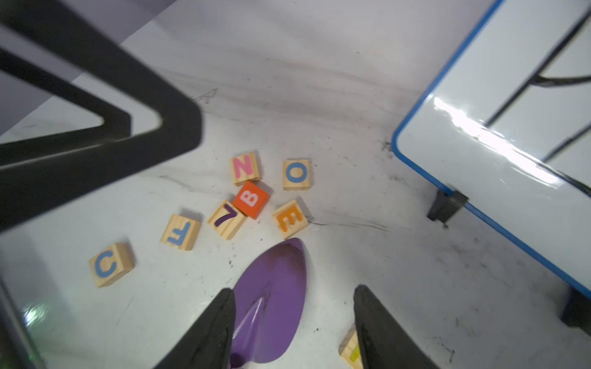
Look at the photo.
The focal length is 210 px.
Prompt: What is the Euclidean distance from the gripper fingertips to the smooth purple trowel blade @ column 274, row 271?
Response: 10.8cm.

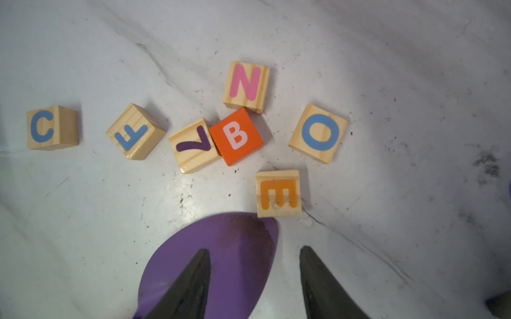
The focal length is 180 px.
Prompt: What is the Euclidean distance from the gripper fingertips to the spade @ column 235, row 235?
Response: 3.2cm.

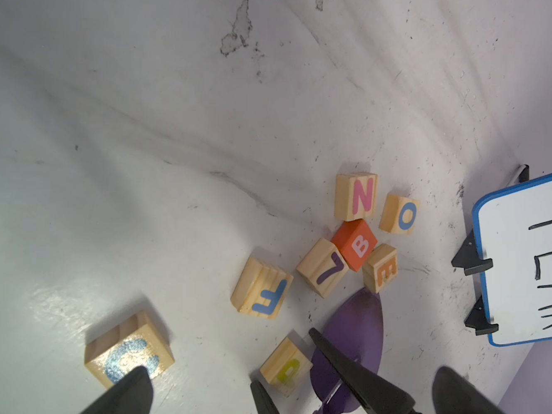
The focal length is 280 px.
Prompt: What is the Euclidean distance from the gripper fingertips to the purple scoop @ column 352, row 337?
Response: 15.2cm.

